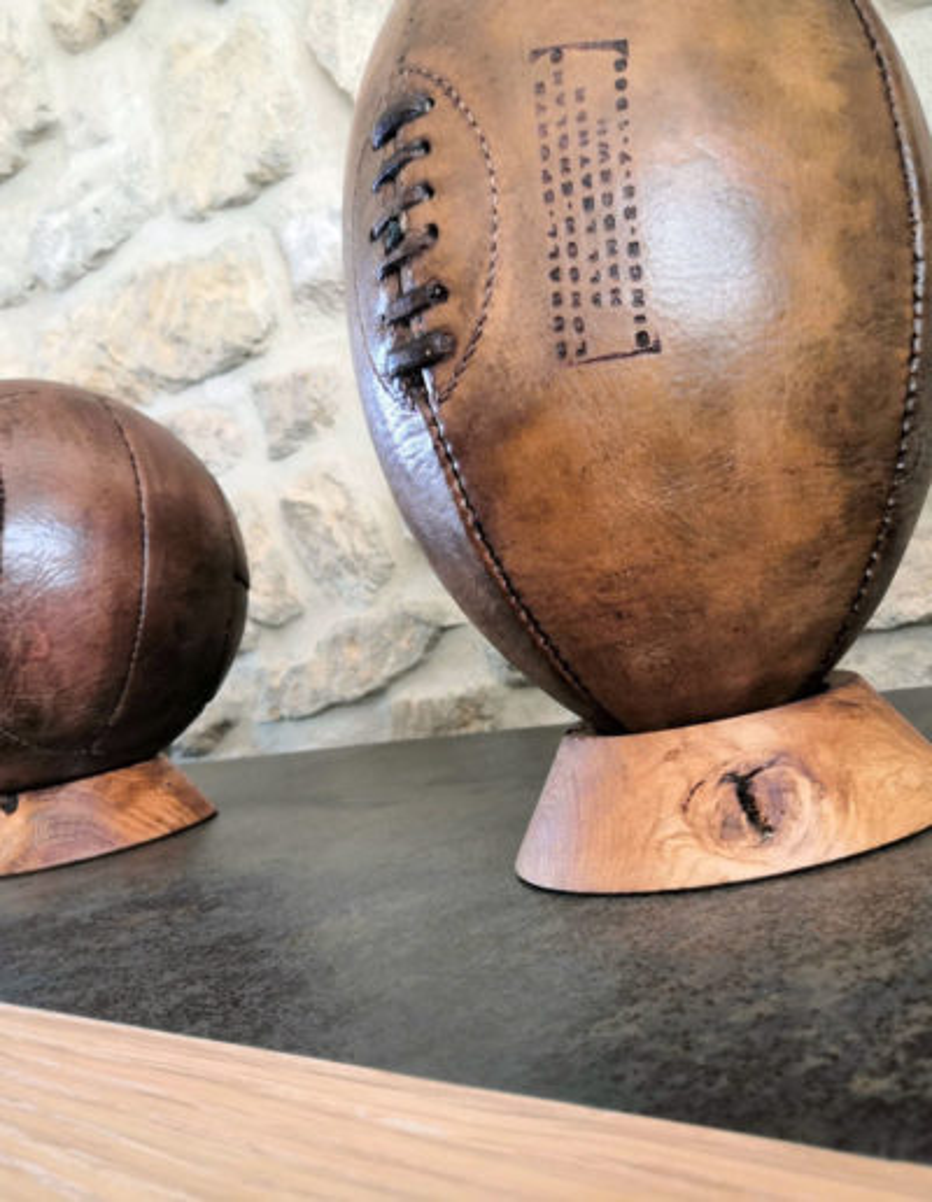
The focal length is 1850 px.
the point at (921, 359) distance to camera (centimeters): 58
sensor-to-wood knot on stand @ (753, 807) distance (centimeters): 59
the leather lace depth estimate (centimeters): 59
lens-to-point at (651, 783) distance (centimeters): 60
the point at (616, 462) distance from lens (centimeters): 57
